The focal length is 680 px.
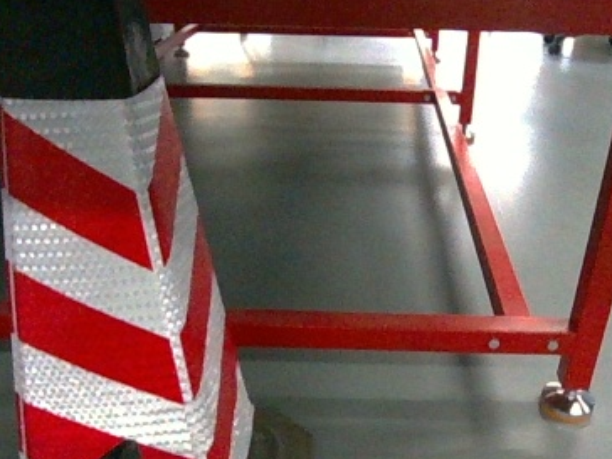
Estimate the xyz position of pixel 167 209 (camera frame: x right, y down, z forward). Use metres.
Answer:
(-0.114, -0.016, 0.574)

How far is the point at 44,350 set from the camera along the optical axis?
1.883ft

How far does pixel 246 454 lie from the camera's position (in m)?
0.738

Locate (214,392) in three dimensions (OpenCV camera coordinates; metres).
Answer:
(-0.089, 0.160, 0.653)

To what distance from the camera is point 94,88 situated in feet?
1.693

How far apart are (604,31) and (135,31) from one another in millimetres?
472

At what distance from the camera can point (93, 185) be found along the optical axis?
1.755ft

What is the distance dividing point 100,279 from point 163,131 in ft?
0.433

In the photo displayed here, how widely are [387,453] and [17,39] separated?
1.888 feet

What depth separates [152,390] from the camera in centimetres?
58.4

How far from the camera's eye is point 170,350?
0.576 metres

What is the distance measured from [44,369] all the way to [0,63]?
24.5cm

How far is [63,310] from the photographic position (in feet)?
1.857

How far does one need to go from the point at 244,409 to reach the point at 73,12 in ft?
1.483

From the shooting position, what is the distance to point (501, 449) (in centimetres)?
81.1

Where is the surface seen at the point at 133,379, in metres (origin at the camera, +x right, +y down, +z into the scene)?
(-0.148, 0.130, 0.582)

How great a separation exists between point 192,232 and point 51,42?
20.0cm

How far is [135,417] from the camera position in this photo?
59.2 centimetres
